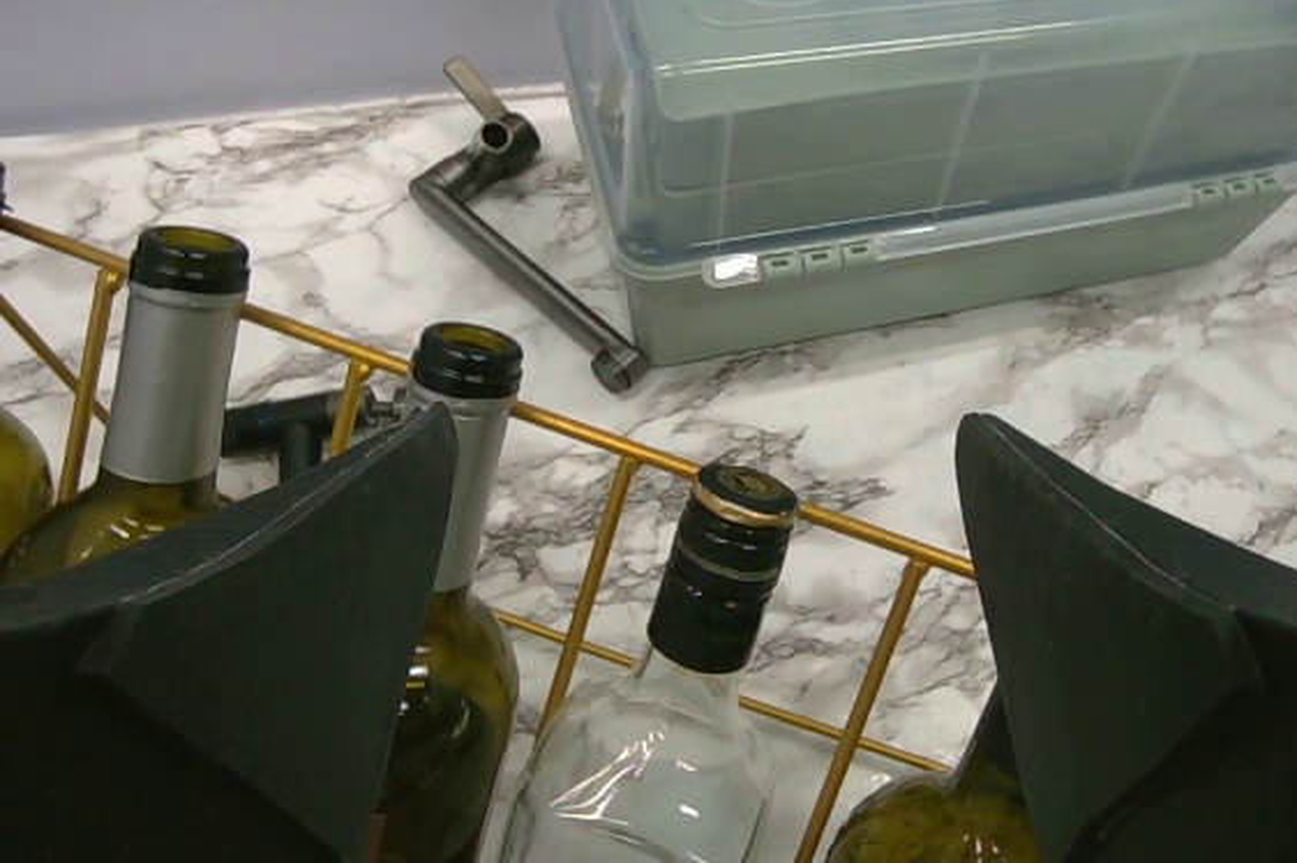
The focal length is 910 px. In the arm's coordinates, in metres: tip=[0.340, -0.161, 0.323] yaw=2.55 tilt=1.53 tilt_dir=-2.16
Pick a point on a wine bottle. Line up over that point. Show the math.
Wine bottle: at (649, 769)
Going straight down, the gripper lands at: (675, 638)
Gap right in the picture ≈ -0.005 m
Gap up in the picture ≈ -0.027 m
Picture right, in the arm's axes = (cos(yaw), sin(yaw)) = (cos(2.55), sin(2.55)) = (-0.830, 0.558)
Picture up, in the arm's axes = (-sin(yaw), cos(yaw)) = (-0.558, -0.830)
Move = gap right × picture right + gap up × picture up = -0.005 × (-0.830, 0.558) + (-0.027) × (-0.558, -0.830) = (0.019, 0.020) m
Target = tip + move = (0.340, -0.161) + (0.019, 0.020) = (0.359, -0.141) m
Distance to move = √(0.019² + 0.020²) = 0.028 m
Already lined up (within 0.02 m)? 0.028 ≥ 0.02, so no
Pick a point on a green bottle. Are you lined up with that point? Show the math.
Green bottle: at (453, 730)
Going straight down, the gripper lands at: (675, 638)
Gap right in the picture ≈ -0.059 m
Gap up in the picture ≈ -0.014 m
Picture right, in the arm's axes = (cos(yaw), sin(yaw)) = (cos(2.55), sin(2.55)) = (-0.830, 0.558)
Picture up, in the arm's axes = (-sin(yaw), cos(yaw)) = (-0.558, -0.830)
Move = gap right × picture right + gap up × picture up = -0.059 × (-0.830, 0.558) + (-0.014) × (-0.558, -0.830) = (0.057, -0.021) m
Target = tip + move = (0.340, -0.161) + (0.057, -0.021) = (0.397, -0.182) m
Distance to move = √(0.057² + (-0.021)²) = 0.061 m
Lined up (within 0.02 m)? 0.061 ≥ 0.02, so no
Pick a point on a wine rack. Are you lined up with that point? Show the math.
Wine rack: at (365, 361)
Going straight down, the gripper lands at: (675, 638)
Gap right in the picture ≈ -0.094 m
Gap up in the picture ≈ 0.074 m
Picture right, in the arm's axes = (cos(yaw), sin(yaw)) = (cos(2.55), sin(2.55)) = (-0.830, 0.558)
Picture up, in the arm's axes = (-sin(yaw), cos(yaw)) = (-0.558, -0.830)
Move = gap right × picture right + gap up × picture up = -0.094 × (-0.830, 0.558) + 0.074 × (-0.558, -0.830) = (0.037, -0.114) m
Target = tip + move = (0.340, -0.161) + (0.037, -0.114) = (0.377, -0.275) m
Distance to move = √(0.037² + (-0.114)²) = 0.120 m
Lined up (within 0.02 m)? 0.120 ≥ 0.02, so no
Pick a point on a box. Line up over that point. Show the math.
Box: at (905, 68)
Going straight down, the gripper lands at: (675, 638)
Gap right in the picture ≈ 0.082 m
Gap up in the picture ≈ 0.232 m
Picture right, in the arm's axes = (cos(yaw), sin(yaw)) = (cos(2.55), sin(2.55)) = (-0.830, 0.558)
Picture up, in the arm's axes = (-sin(yaw), cos(yaw)) = (-0.558, -0.830)
Move = gap right × picture right + gap up × picture up = 0.082 × (-0.830, 0.558) + 0.232 × (-0.558, -0.830) = (-0.198, -0.147) m
Target = tip + move = (0.340, -0.161) + (-0.198, -0.147) = (0.142, -0.308) m
Distance to move = √((-0.198)² + (-0.147)²) = 0.247 m
Already lined up (within 0.02 m)? 0.247 ≥ 0.02, so no
